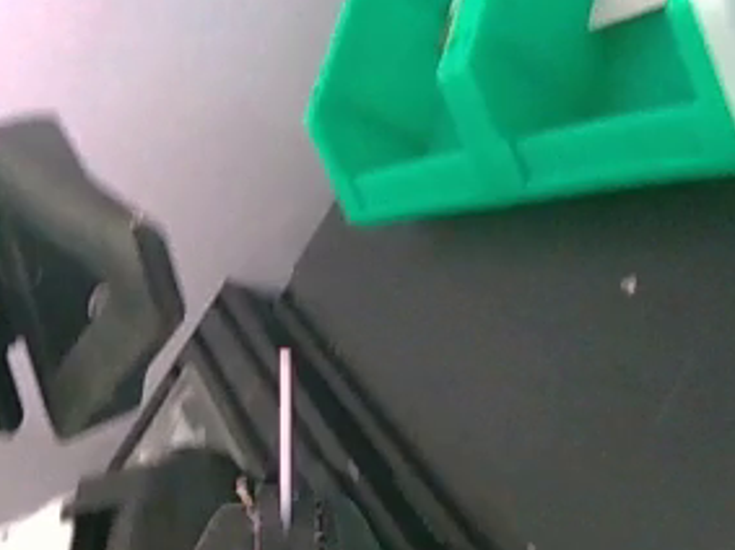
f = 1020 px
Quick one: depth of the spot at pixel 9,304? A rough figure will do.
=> Roughly 213 millimetres.
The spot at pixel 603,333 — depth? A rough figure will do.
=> Roughly 436 millimetres.
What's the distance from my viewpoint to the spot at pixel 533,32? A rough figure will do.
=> Roughly 471 millimetres.
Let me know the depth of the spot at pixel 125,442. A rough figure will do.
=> Roughly 726 millimetres.
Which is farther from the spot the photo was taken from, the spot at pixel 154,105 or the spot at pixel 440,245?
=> The spot at pixel 154,105.
